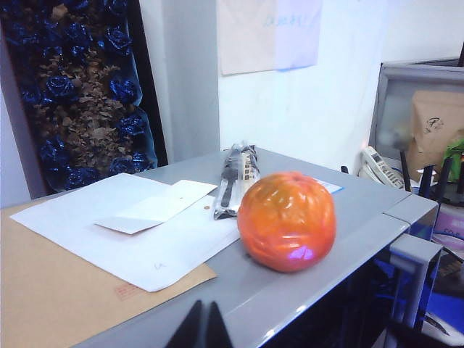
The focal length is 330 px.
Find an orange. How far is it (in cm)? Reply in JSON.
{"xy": [286, 221], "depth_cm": 23.1}
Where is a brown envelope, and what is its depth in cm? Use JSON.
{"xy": [59, 291], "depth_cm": 23.9}
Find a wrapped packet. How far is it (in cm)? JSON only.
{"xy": [235, 177], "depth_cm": 42.5}
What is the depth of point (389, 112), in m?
1.164
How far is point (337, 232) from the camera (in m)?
0.324
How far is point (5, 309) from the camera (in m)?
0.220
